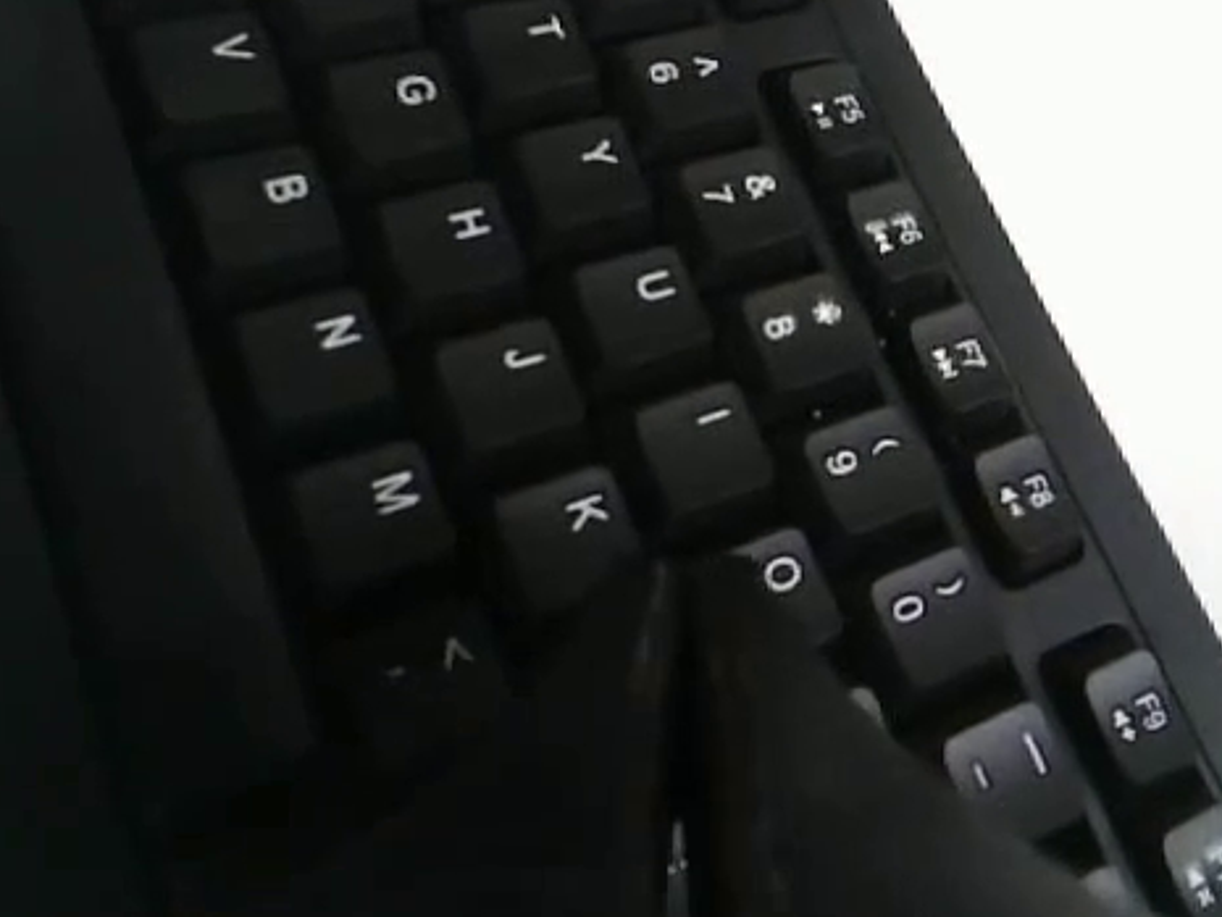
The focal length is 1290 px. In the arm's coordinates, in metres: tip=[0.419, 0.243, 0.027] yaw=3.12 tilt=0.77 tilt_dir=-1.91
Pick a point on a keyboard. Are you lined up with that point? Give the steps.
Keyboard: at (413, 203)
Spot straight below the gripper: (619, 735)
Offset right in the image ≈ -0.026 m
Offset up in the image ≈ 0.059 m
Image right, in the arm's axes = (cos(yaw), sin(yaw)) = (cos(3.12), sin(3.12)) = (-1.000, 0.022)
Image up, in the arm's axes = (-sin(yaw), cos(yaw)) = (-0.022, -1.000)
Move = offset right × image right + offset up × image up = -0.026 × (-1.000, 0.022) + 0.059 × (-0.022, -1.000) = (0.025, -0.060) m
New position = tip + move = (0.419, 0.243) + (0.025, -0.060) = (0.444, 0.183) m
Length of the move = √(0.025² + (-0.060)²) = 0.065 m
Lined up (within 0.02 m)? 0.065 ≥ 0.02, so no
